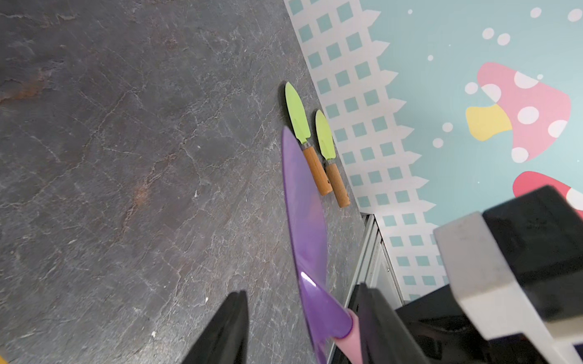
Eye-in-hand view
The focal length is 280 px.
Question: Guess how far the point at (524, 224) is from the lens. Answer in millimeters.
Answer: 96 millimeters.

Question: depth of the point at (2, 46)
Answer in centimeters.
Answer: 18 centimeters.

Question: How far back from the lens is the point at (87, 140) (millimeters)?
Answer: 213 millimeters.

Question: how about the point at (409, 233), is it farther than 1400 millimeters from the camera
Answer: No.

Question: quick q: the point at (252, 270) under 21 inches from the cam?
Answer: Yes.

